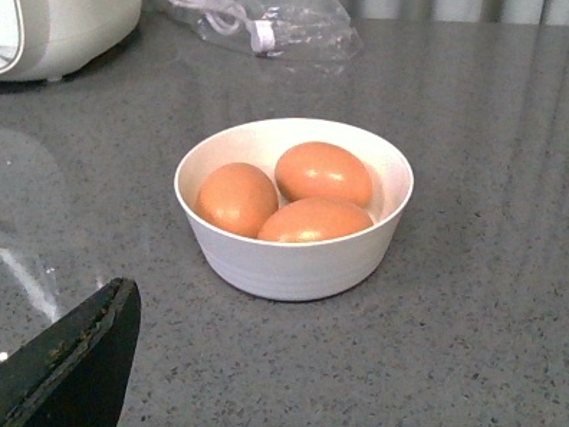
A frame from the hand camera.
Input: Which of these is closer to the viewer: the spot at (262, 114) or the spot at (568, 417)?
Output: The spot at (568, 417)
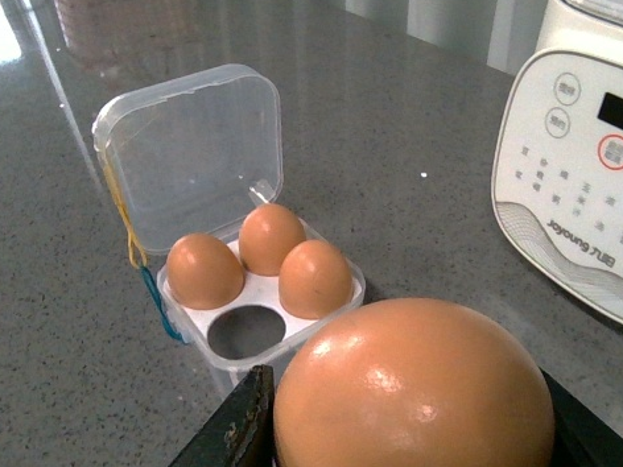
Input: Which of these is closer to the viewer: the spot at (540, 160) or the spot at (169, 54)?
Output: The spot at (540, 160)
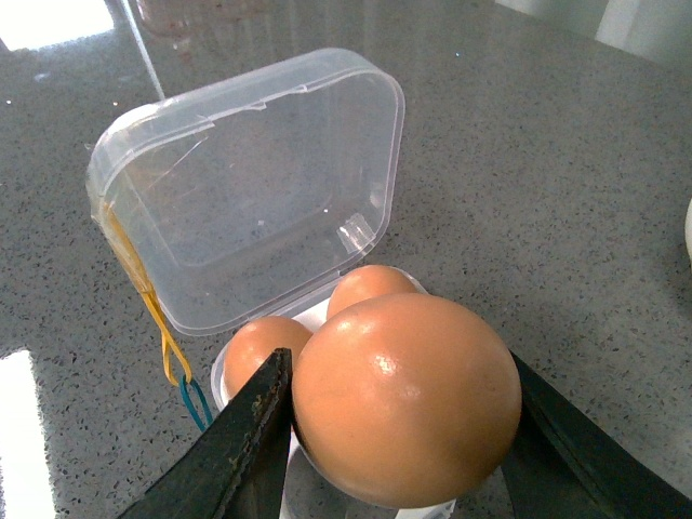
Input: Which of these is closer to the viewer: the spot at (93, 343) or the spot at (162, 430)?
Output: The spot at (162, 430)
